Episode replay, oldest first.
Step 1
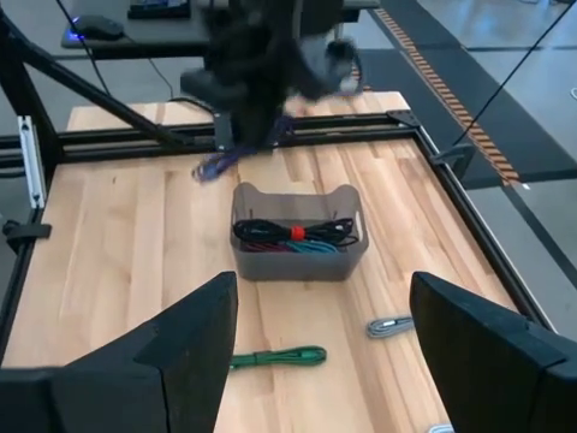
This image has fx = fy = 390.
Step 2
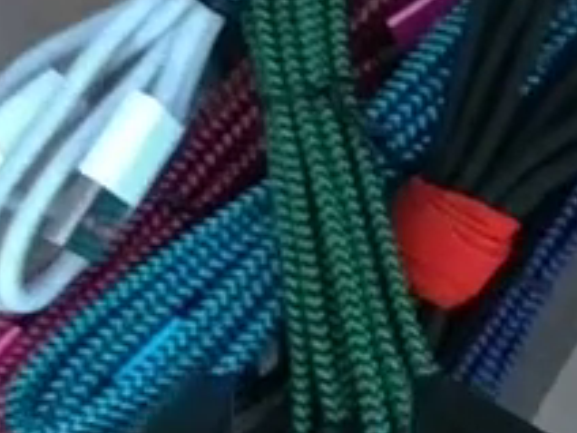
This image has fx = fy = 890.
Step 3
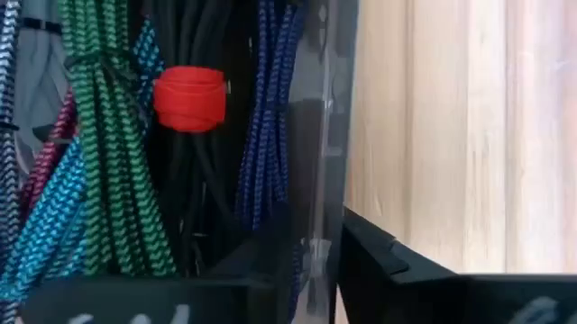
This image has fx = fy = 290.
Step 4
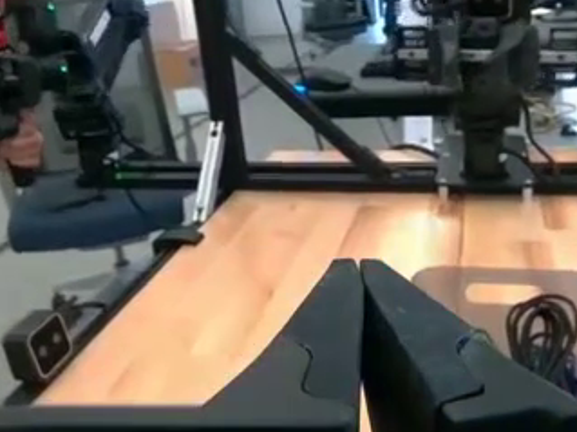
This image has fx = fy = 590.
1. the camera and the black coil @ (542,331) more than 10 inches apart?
yes
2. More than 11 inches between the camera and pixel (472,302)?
yes
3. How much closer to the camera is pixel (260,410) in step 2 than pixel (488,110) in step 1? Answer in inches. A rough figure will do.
93 inches
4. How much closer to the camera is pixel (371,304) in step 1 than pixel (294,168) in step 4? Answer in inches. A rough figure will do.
13 inches
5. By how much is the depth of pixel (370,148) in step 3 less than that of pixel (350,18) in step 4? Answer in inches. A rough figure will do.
205 inches
